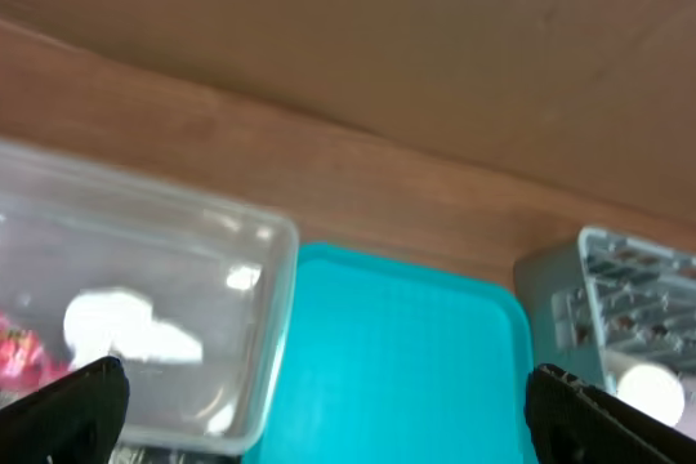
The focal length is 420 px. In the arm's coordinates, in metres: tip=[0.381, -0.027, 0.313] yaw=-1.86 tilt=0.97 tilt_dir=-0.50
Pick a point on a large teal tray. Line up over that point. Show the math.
Large teal tray: pixel (406, 365)
Going straight down, the gripper lands at: (219, 431)
Error right in the picture ≈ 0.188 m
Error up in the picture ≈ 0.069 m
Picture right, in the arm's axes = (cos(yaw), sin(yaw)) = (cos(-1.86), sin(-1.86)) = (-0.285, -0.958)
Picture up, in the arm's axes = (-sin(yaw), cos(yaw)) = (0.958, -0.285)
Move = error right × picture right + error up × picture up = 0.188 × (-0.285, -0.958) + 0.069 × (0.958, -0.285) = (0.013, -0.200) m
Goal = tip + move = (0.381, -0.027) + (0.013, -0.200) = (0.394, -0.227) m
Distance to move = √(0.013² + (-0.200)²) = 0.200 m
Lined up already (within 0.02 m)? 0.200 ≥ 0.02, so no
